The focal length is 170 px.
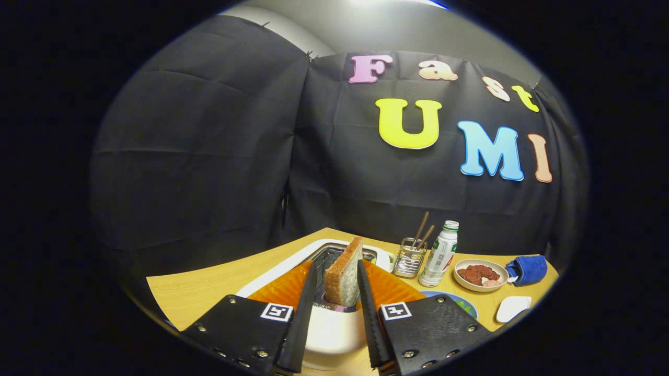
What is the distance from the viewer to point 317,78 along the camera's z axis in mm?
854

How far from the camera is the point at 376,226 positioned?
729mm

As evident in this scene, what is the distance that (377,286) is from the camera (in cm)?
9.3

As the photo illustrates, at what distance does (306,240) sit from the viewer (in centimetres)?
66.1

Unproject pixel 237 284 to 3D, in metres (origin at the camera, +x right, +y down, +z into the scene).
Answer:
(-0.252, 0.269, 0.291)

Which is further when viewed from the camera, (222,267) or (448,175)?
(448,175)

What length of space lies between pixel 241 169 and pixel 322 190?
413mm

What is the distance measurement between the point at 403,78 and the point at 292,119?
691 mm

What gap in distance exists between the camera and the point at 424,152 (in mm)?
649

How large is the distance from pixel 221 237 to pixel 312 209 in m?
0.502

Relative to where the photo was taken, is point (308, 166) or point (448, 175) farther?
point (308, 166)

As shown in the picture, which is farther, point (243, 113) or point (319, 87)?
point (319, 87)

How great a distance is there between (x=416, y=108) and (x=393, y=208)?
56.1cm

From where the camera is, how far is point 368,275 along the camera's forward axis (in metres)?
0.109

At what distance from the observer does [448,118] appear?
59.3 cm

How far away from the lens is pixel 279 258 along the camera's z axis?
0.479 metres

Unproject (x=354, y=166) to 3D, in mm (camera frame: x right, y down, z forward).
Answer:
(71, -125, 770)

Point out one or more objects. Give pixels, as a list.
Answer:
- bread slice (344, 274)
- toaster (334, 333)
